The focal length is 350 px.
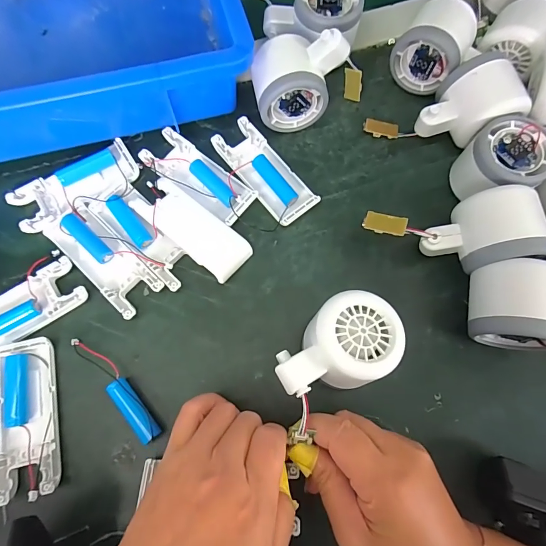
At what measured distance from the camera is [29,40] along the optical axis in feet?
1.112

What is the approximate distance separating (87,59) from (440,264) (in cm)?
37.6

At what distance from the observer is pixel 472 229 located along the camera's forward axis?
259 millimetres

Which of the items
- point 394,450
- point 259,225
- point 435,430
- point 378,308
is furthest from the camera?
point 259,225

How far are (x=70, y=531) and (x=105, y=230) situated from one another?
0.217 meters

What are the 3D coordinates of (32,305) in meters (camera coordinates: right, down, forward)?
(-0.183, 0.025, 0.266)

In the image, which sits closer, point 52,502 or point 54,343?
point 52,502

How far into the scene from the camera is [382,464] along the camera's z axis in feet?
0.630

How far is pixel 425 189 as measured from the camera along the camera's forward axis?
1.020 feet

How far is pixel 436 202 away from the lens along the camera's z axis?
30.5cm

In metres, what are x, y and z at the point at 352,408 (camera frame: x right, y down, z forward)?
(0.060, 0.102, 0.265)

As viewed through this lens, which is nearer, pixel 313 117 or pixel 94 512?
pixel 94 512

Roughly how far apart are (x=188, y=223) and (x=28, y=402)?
176 mm

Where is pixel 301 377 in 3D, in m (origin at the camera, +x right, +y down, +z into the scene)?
(0.018, 0.067, 0.225)

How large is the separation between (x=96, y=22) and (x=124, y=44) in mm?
42

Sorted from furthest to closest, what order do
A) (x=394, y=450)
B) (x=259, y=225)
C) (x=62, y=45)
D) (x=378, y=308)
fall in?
1. (x=62, y=45)
2. (x=259, y=225)
3. (x=378, y=308)
4. (x=394, y=450)

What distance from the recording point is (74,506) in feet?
0.791

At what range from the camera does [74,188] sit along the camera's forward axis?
0.990 feet

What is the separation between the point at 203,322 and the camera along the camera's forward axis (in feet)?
0.920

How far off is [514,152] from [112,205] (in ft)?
1.048

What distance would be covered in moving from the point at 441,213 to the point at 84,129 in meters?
0.321

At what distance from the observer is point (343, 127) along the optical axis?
0.328m
